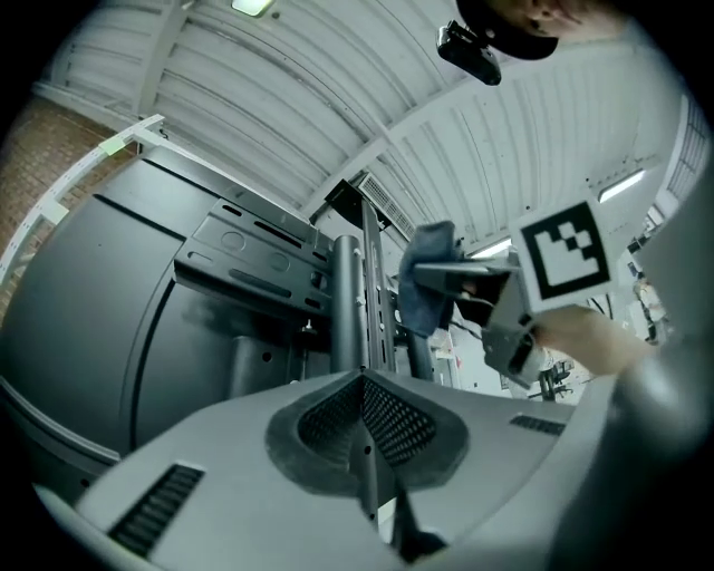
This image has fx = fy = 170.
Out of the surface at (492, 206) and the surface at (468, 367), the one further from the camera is the surface at (468, 367).
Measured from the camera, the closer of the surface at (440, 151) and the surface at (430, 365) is the surface at (430, 365).
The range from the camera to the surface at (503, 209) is 156.9cm.
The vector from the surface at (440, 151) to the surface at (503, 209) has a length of 115.7cm.
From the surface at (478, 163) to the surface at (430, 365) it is 189.7cm.
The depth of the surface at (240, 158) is 116.9cm.
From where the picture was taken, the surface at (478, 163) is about 119.4cm away.
